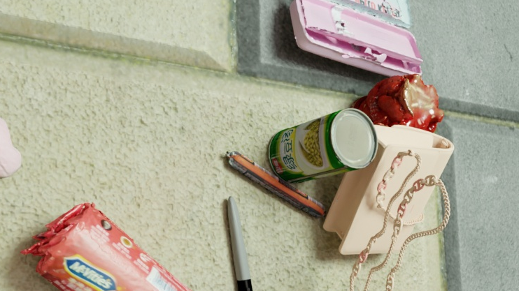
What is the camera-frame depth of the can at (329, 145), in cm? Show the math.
Opposite edges: (268, 159), (376, 132)
Actual size across the line of sight ~ 12.5 cm
Size in pixels = sqrt((376 - 268)**2 + (159 - 132)**2) = 111 px
Focal length ~ 640 px
Distance from the camera = focal length * actual size / size in pixels = 640 * 12.5 / 111 = 72.1 cm
